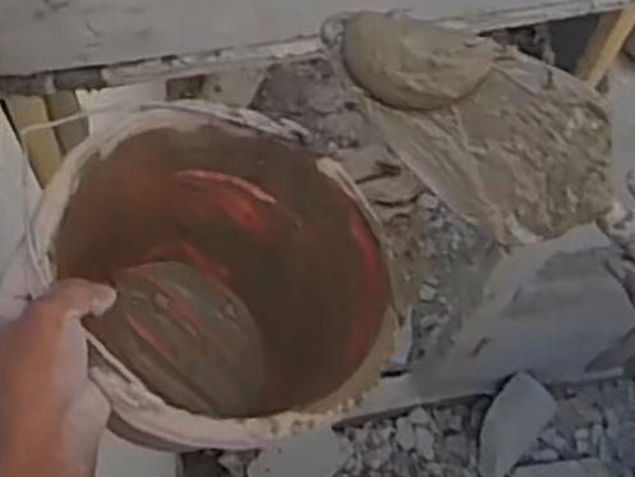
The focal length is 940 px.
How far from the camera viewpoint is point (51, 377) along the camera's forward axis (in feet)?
1.616

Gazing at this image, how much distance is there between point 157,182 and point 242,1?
0.198 meters

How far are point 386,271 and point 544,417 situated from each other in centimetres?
228.3

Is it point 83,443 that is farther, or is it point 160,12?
point 160,12

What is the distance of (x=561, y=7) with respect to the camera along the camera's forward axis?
0.968 m

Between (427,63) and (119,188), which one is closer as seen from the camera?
(427,63)

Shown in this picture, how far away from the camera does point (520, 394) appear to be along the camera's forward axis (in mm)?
2808

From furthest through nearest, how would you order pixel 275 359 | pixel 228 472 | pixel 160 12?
pixel 228 472, pixel 160 12, pixel 275 359

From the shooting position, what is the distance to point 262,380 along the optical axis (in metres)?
0.740

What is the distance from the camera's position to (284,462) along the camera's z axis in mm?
2721

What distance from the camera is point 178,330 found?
0.742m

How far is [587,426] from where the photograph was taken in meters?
2.806

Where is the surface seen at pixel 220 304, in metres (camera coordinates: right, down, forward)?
(-0.079, 0.054, 0.767)

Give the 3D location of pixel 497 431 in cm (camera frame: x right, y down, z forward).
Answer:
(53.2, 57.0, 280.1)

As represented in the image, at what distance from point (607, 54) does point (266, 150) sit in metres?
0.592

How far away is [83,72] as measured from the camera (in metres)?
0.912

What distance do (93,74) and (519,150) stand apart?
547mm

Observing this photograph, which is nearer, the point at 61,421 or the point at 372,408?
the point at 61,421

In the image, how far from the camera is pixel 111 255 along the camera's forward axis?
762 millimetres

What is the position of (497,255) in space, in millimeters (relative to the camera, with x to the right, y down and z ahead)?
(338, 31, 1777)

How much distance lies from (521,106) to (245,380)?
34.4 cm

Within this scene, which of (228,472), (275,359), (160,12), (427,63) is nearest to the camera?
(427,63)

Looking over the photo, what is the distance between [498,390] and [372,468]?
44.0 centimetres
